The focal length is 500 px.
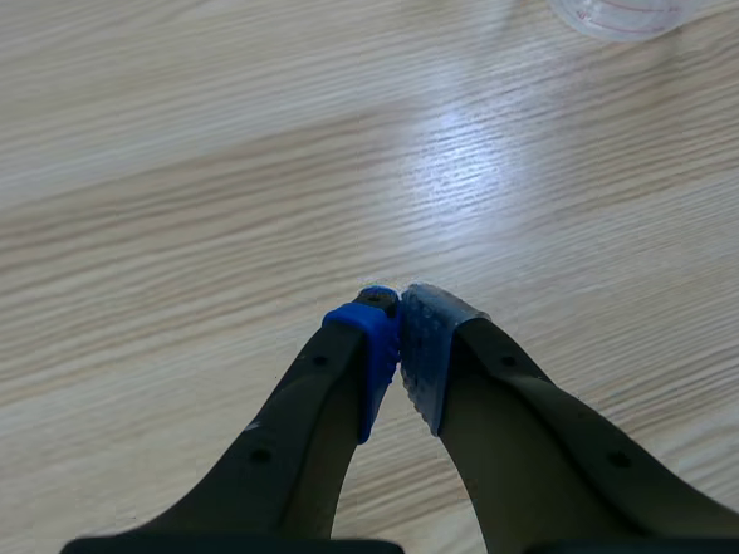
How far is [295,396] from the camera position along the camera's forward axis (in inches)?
3.10

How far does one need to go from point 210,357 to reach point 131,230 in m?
0.064

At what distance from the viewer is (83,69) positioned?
226 mm

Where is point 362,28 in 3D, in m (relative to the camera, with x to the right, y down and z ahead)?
(-0.003, -0.118, 0.236)

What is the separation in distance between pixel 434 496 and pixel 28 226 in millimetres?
195

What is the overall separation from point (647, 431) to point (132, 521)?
0.191 metres

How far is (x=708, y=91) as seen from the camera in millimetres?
229

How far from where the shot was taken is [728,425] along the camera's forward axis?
0.186 m

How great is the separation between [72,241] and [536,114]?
20.7 cm

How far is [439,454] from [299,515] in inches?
4.99

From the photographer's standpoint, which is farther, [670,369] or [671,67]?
[671,67]

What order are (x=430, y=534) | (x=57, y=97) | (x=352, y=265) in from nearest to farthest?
1. (x=430, y=534)
2. (x=352, y=265)
3. (x=57, y=97)

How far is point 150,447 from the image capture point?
0.584 feet

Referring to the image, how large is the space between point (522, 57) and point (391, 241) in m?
0.112

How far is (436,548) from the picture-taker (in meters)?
0.171

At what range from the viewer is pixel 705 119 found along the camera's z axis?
22.5cm

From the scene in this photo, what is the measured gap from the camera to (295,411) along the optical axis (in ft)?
0.247

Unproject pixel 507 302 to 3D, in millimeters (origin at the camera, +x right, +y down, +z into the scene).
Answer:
(55, 10, 198)

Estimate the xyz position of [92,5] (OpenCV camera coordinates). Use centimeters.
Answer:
(-13.4, -13.1, 23.7)

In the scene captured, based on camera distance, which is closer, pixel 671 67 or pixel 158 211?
pixel 158 211

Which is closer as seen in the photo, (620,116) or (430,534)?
(430,534)

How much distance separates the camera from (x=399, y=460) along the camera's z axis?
0.588 ft

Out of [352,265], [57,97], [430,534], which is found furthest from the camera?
[57,97]
